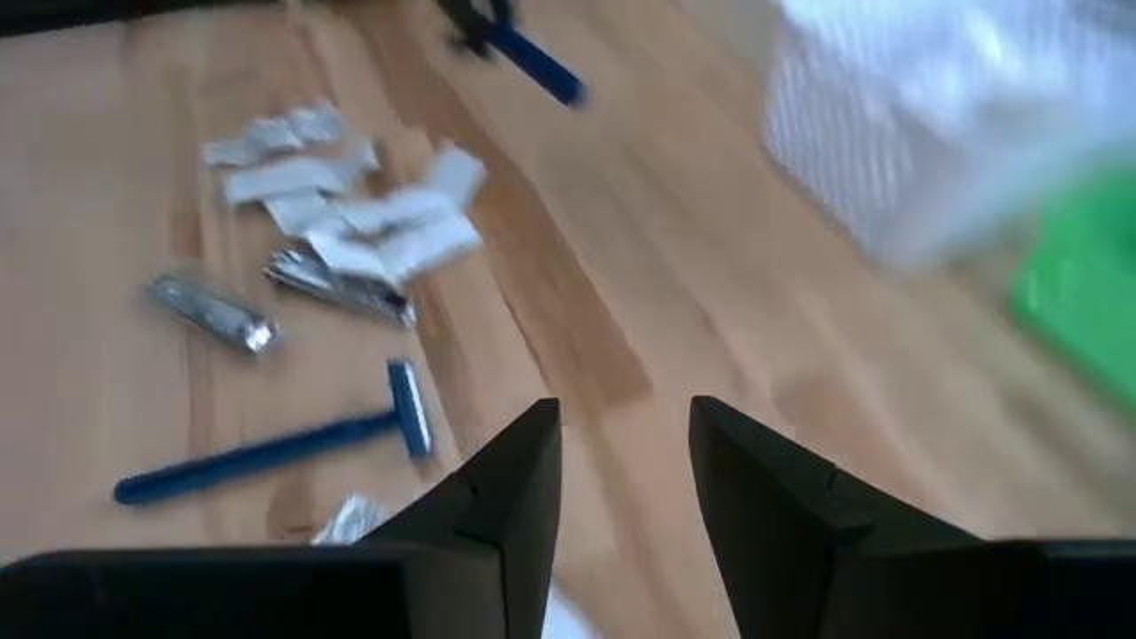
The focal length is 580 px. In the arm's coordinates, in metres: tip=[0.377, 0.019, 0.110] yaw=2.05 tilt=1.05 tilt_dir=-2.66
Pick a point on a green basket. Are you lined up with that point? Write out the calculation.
Green basket: pixel (1074, 286)
Spot straight below the gripper: (614, 590)
Error right in the image ≈ 0.204 m
Error up in the image ≈ 0.114 m
Image right, in the arm's axes = (cos(yaw), sin(yaw)) = (cos(2.05), sin(2.05)) = (-0.461, 0.887)
Image up, in the arm's axes = (-sin(yaw), cos(yaw)) = (-0.887, -0.461)
Move = error right × image right + error up × image up = 0.204 × (-0.461, 0.887) + 0.114 × (-0.887, -0.461) = (-0.195, 0.128) m
Goal = tip + move = (0.377, 0.019) + (-0.195, 0.128) = (0.182, 0.147) m
Length of the move = √((-0.195)² + 0.128²) = 0.233 m
Lined up (within 0.02 m)? 0.233 ≥ 0.02, so no
